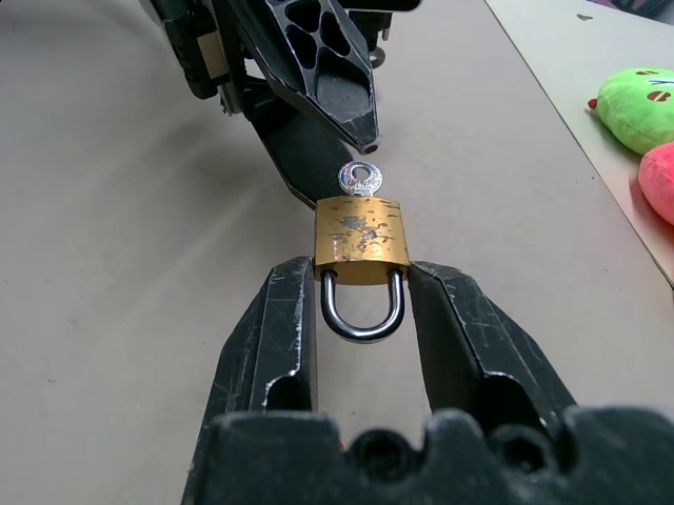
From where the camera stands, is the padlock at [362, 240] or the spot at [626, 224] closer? That's the padlock at [362, 240].
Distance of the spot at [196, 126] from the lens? Roughly 22.0 cm.
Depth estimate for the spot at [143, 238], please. The spot at [143, 238] sits about 17.4 cm away.
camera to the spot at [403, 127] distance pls Approximately 27.6 cm.
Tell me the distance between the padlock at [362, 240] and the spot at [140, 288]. Just about 10.1 cm.
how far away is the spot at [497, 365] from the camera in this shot About 6.3 cm.
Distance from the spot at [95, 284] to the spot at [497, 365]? 14.9 cm or so.
